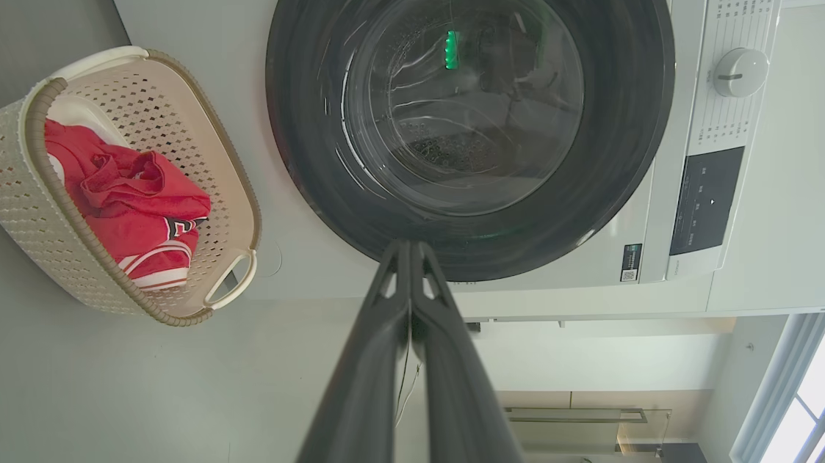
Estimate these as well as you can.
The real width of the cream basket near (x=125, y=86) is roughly 0.241 m.
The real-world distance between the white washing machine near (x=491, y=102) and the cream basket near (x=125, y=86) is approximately 0.439 m.
